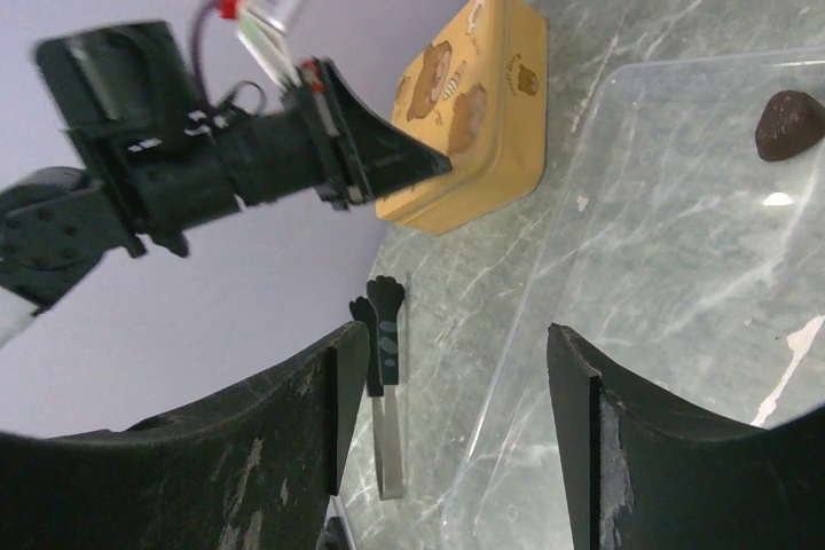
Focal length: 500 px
Of the small brown chocolate and the box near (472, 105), which is nearer to your fingertips?
Answer: the small brown chocolate
